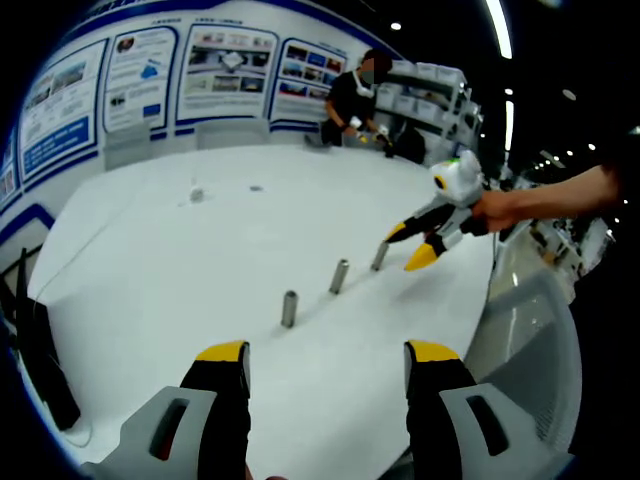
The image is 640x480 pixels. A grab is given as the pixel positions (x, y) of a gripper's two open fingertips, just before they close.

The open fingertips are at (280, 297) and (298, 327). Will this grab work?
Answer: Yes

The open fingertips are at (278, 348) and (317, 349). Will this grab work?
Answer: No

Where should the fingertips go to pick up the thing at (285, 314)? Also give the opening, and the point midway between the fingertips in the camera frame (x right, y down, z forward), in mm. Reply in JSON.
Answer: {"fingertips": [[272, 310], [306, 312]], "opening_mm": 39, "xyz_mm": [-39, 76, 231]}

